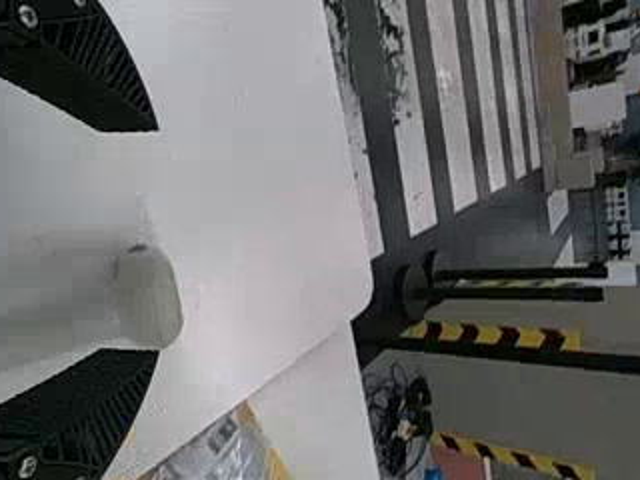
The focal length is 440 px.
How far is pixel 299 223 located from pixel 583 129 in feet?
29.614

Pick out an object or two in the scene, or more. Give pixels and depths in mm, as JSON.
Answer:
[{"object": "handheld barcode scanner", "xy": [153, 297], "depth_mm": 252}]

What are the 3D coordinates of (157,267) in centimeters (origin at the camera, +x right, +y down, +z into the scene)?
(-10.0, 1.6, 26.2)

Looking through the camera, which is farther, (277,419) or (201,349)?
(277,419)

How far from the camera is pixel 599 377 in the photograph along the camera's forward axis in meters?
1.896

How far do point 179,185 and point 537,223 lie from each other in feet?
18.678

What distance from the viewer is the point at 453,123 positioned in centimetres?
310.5

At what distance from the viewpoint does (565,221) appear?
7.113m

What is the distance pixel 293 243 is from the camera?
1.533ft

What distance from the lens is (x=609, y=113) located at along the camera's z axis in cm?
734.9

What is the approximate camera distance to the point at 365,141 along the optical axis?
210.6 centimetres

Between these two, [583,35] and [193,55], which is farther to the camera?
[583,35]

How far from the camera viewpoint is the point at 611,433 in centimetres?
192.3

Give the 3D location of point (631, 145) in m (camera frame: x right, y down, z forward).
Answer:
(8.332, -2.552, 11.730)

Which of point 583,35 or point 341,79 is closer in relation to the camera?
point 341,79

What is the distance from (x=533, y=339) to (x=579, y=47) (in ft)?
24.709

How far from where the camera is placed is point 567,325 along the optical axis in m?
2.126

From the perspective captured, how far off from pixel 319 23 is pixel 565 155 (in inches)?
277.71
